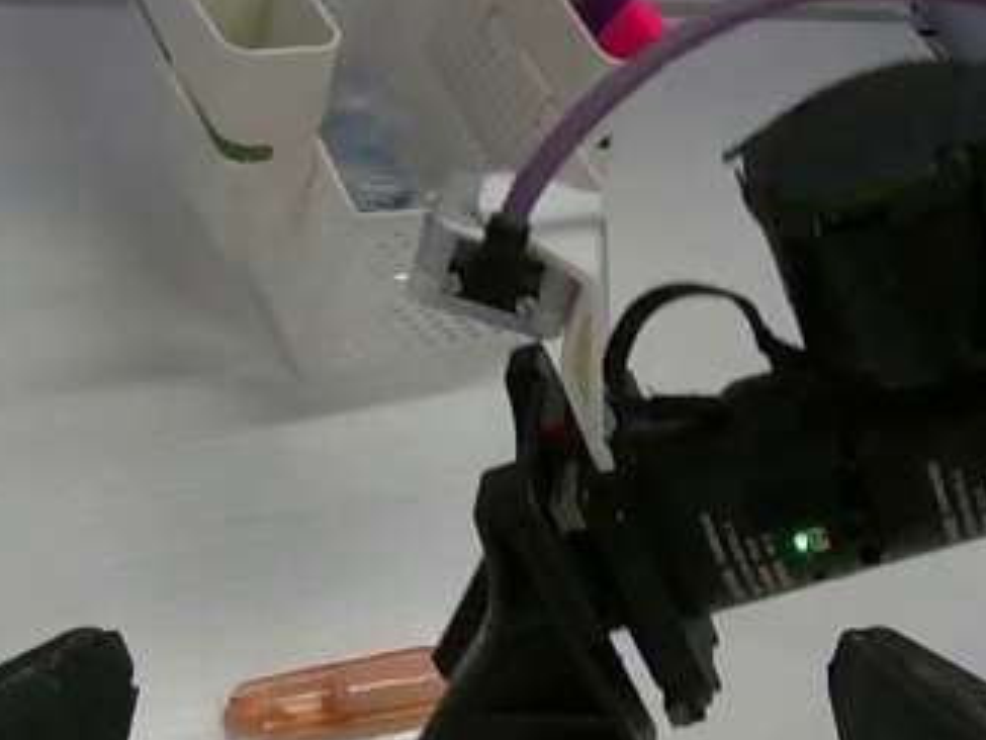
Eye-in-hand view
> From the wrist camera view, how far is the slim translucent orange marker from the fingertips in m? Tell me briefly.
It measures 0.297 m.
